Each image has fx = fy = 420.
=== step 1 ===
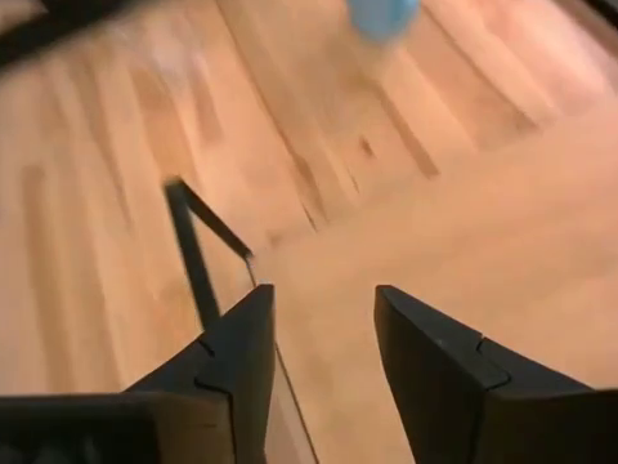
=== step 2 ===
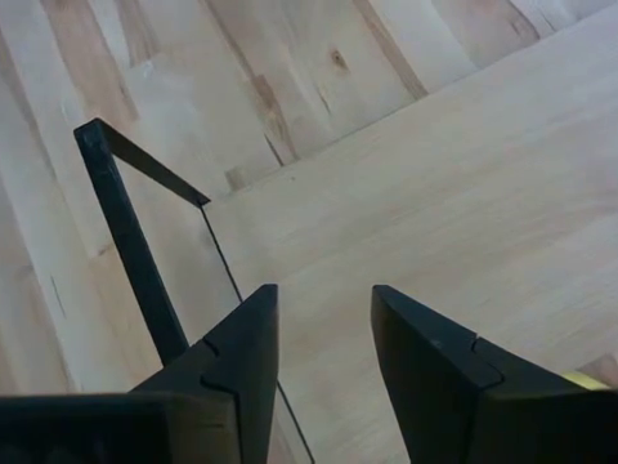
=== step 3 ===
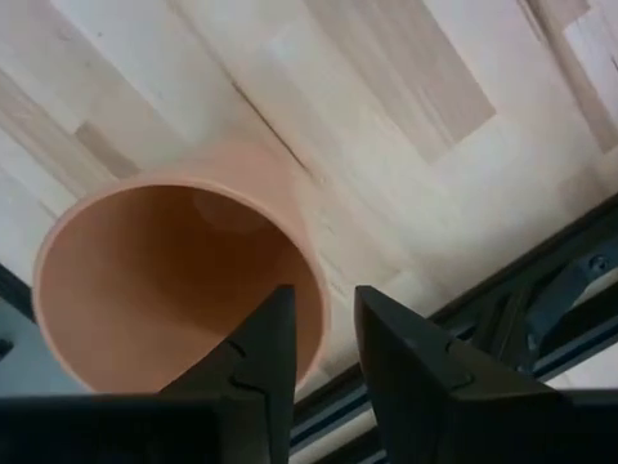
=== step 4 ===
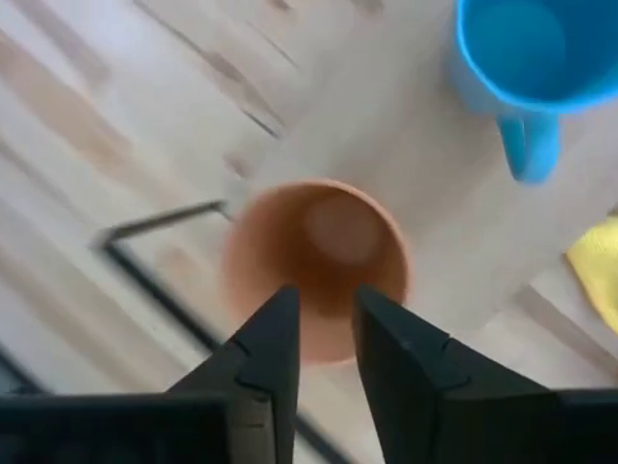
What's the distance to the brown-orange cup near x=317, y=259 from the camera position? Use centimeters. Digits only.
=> 27.9
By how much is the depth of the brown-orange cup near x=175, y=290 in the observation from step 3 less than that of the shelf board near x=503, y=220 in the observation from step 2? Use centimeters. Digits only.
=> 8.8
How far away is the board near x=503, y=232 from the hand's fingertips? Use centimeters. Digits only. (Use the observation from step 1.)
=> 26.5
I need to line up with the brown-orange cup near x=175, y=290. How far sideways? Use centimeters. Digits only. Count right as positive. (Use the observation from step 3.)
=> -6.3
